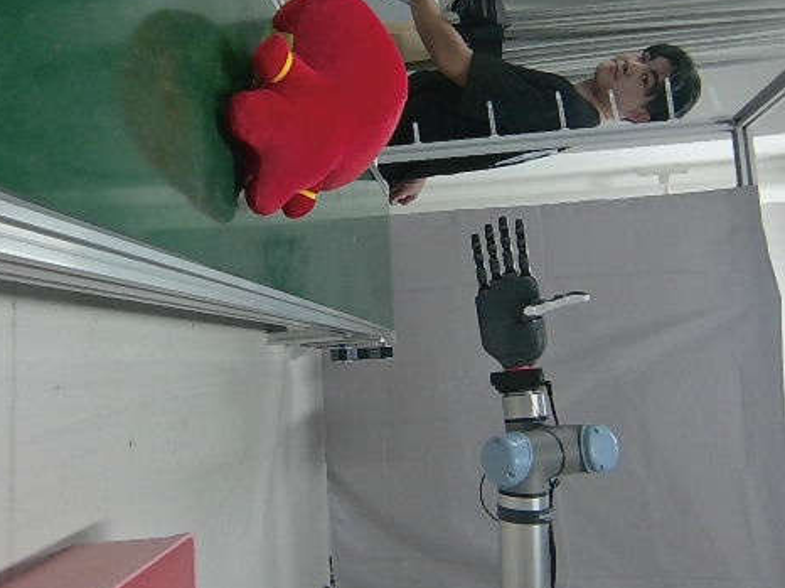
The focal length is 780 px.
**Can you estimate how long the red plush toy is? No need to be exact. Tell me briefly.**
165 millimetres, roughly.

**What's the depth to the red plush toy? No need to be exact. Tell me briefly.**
The red plush toy sits about 530 millimetres away.

